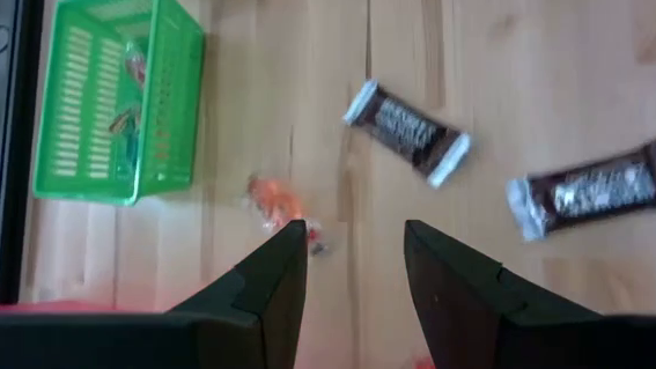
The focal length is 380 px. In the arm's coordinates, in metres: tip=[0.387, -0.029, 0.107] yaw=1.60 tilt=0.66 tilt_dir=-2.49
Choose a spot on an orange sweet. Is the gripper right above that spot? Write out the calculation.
Orange sweet: at (275, 199)
Where the gripper would land: (423, 235)
Error right in the picture ≈ -0.094 m
Error up in the picture ≈ 0.024 m
Picture right, in the arm's axes = (cos(yaw), sin(yaw)) = (cos(1.60), sin(1.60)) = (-0.029, 1.000)
Picture up, in the arm's axes = (-sin(yaw), cos(yaw)) = (-1.000, -0.029)
Move = error right × picture right + error up × picture up = -0.094 × (-0.029, 1.000) + 0.024 × (-1.000, -0.029) = (-0.021, -0.095) m
Goal = tip + move = (0.387, -0.029) + (-0.021, -0.095) = (0.366, -0.124) m
Length of the move = √((-0.021)² + (-0.095)²) = 0.097 m
Lined up (within 0.02 m)? 0.097 ≥ 0.02, so no
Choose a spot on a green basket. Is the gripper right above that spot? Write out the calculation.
Green basket: at (123, 90)
Where the gripper would land: (423, 235)
Error right in the picture ≈ -0.242 m
Error up in the picture ≈ 0.120 m
Picture right, in the arm's axes = (cos(yaw), sin(yaw)) = (cos(1.60), sin(1.60)) = (-0.029, 1.000)
Picture up, in the arm's axes = (-sin(yaw), cos(yaw)) = (-1.000, -0.029)
Move = error right × picture right + error up × picture up = -0.242 × (-0.029, 1.000) + 0.120 × (-1.000, -0.029) = (-0.113, -0.245) m
Goal = tip + move = (0.387, -0.029) + (-0.113, -0.245) = (0.274, -0.274) m
Length of the move = √((-0.113)² + (-0.245)²) = 0.270 m
Lined up (within 0.02 m)? 0.270 ≥ 0.02, so no
